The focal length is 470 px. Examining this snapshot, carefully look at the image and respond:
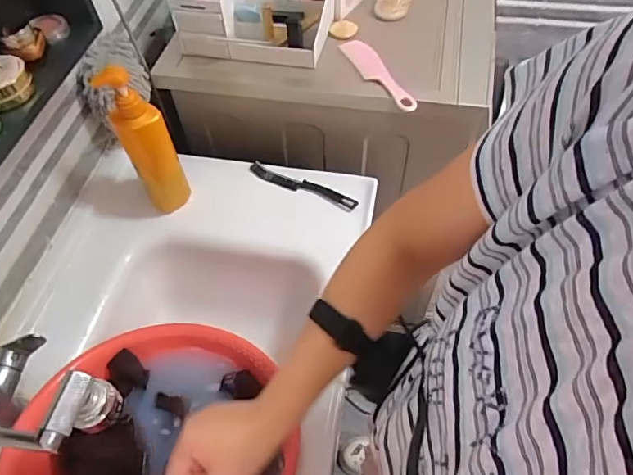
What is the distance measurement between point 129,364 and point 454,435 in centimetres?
56.3

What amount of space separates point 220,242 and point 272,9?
424 mm

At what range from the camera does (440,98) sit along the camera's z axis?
2.591ft

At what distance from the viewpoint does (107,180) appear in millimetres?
865

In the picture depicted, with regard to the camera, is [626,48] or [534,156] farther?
[534,156]

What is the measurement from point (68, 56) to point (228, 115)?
1.012 feet

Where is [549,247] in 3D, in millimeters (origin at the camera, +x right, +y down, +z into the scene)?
(125, 5, 261)

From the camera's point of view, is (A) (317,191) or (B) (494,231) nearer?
(B) (494,231)

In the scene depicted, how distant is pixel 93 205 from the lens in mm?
823

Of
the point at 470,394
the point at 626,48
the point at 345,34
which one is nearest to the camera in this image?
the point at 626,48

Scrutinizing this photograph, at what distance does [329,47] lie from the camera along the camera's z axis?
0.879m

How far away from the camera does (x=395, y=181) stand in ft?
3.045

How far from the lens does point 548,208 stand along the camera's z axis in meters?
0.265

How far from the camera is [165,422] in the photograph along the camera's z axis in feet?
2.245

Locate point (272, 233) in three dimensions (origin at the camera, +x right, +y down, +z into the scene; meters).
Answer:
(-0.077, -0.006, 0.814)

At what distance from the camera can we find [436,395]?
0.309 m

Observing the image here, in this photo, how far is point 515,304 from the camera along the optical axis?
0.273 metres

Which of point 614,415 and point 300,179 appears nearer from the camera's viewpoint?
point 614,415

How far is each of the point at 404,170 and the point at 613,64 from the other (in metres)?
0.666

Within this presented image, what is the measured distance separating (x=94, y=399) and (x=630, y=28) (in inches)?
20.40

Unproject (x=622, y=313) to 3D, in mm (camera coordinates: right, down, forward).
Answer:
(135, 33, 215)

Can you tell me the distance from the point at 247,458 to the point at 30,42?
21.63 inches

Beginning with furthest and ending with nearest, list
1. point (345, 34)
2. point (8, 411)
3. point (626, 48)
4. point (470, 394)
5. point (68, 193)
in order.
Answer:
point (345, 34) → point (68, 193) → point (8, 411) → point (470, 394) → point (626, 48)
